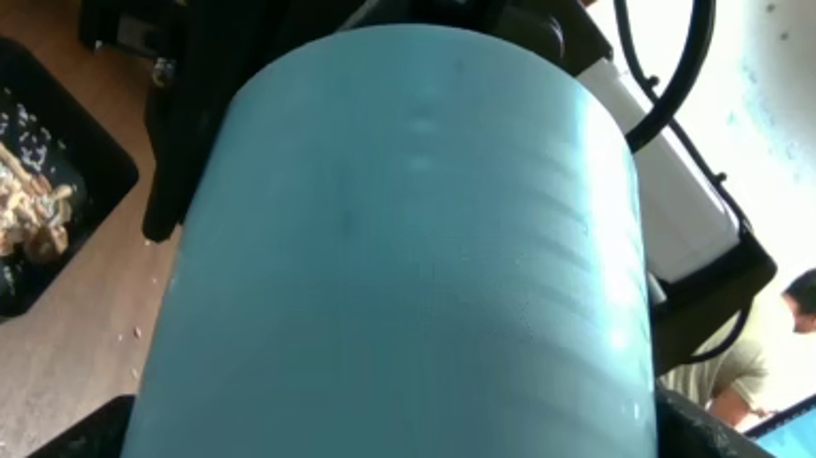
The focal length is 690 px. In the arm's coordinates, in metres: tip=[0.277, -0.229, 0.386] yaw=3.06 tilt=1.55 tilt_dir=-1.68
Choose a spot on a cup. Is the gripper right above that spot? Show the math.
Cup: at (401, 271)
Where the gripper would land: (396, 431)
Gap right in the image ≈ -0.023 m
Gap up in the image ≈ -0.006 m, after correcting for the viewing angle (in raw pixels, the point is above the landing spot)
Image right, in the arm's axes = (cos(yaw), sin(yaw)) = (cos(3.06), sin(3.06)) = (-0.997, 0.082)
Image up, in the arm's axes = (-sin(yaw), cos(yaw)) = (-0.082, -0.997)
Move = gap right * image right + gap up * image up = -0.023 * (-0.997, 0.082) + (-0.006) * (-0.082, -0.997) = (0.023, 0.004) m
New position = tip + move = (0.277, -0.229) + (0.023, 0.004) = (0.300, -0.225) m
Length of the move = sqrt(0.023^2 + 0.004^2) = 0.023 m
Lined up (within 0.02 m)? 0.023 >= 0.02, so no
